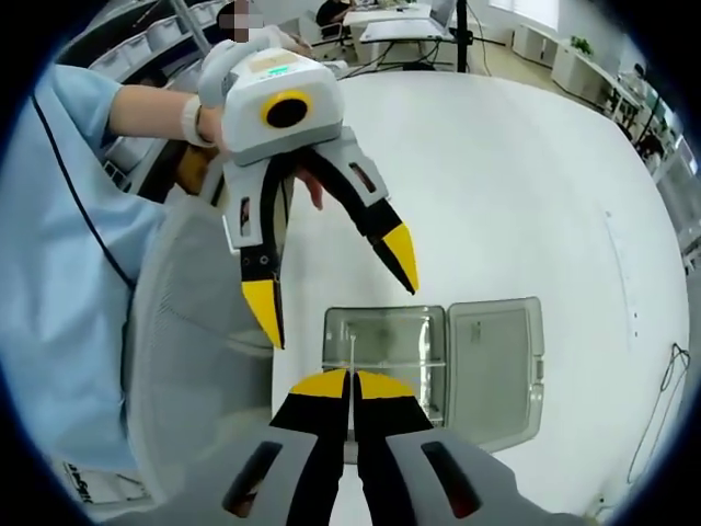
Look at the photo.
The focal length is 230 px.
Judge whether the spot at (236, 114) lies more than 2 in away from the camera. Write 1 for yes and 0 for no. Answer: 1
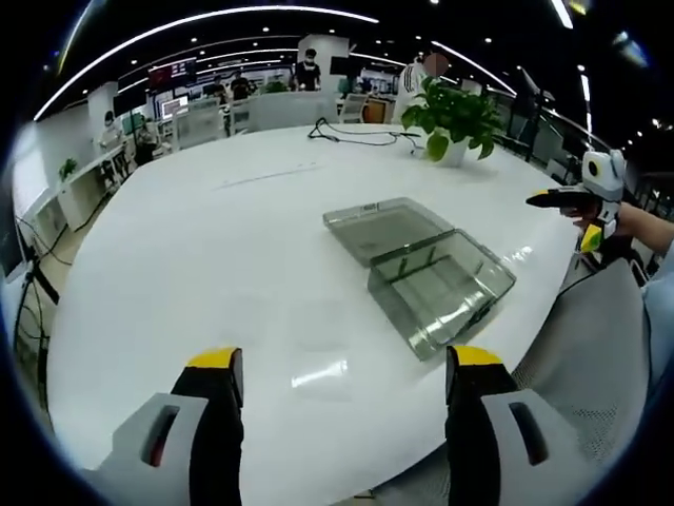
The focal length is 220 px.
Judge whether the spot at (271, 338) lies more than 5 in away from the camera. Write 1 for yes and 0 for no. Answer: 1
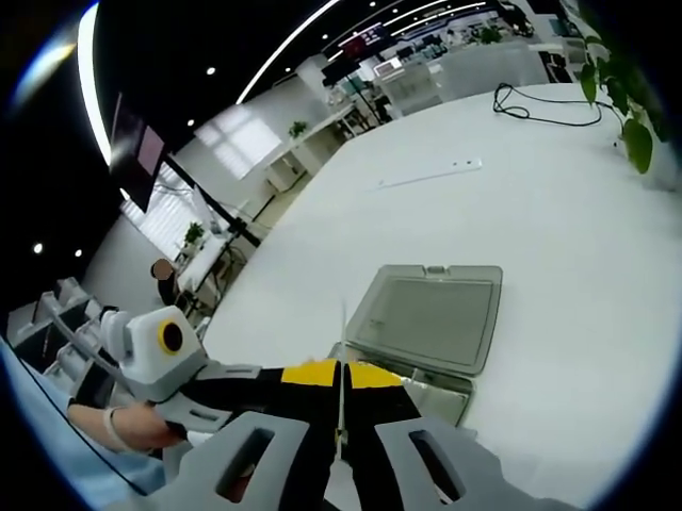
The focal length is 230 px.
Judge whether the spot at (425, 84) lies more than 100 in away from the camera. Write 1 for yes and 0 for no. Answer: 0
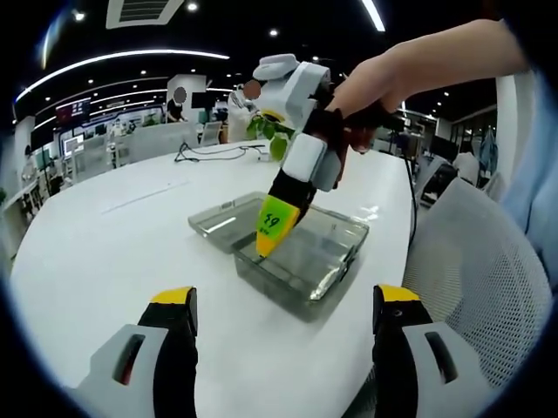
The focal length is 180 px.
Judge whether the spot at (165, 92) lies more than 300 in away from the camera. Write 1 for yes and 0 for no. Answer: 0
